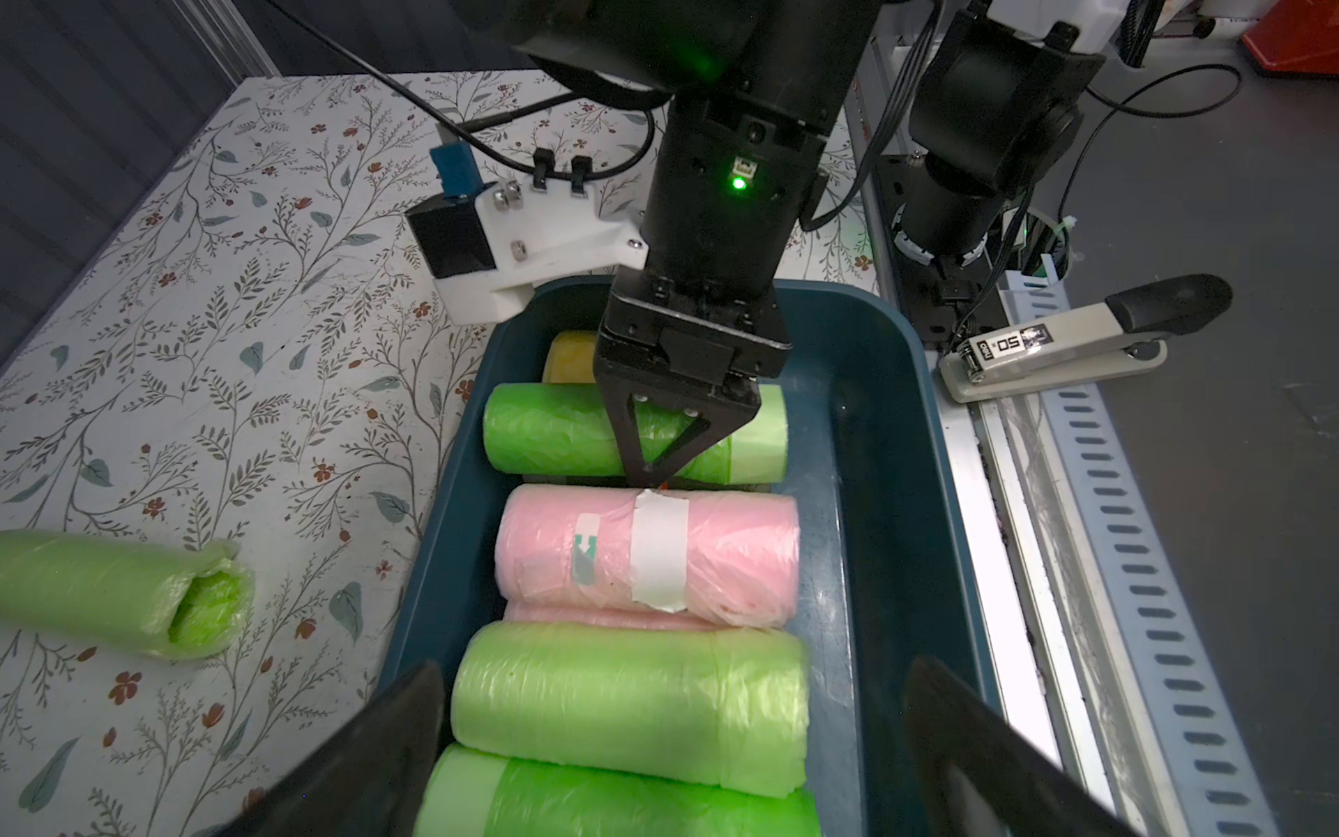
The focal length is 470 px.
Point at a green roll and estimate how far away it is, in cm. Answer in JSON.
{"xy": [164, 602], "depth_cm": 24.0}
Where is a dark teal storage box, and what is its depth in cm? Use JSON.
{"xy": [890, 605], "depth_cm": 24.9}
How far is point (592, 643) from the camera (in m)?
0.190
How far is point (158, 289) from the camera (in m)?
0.409
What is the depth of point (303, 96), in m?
0.541
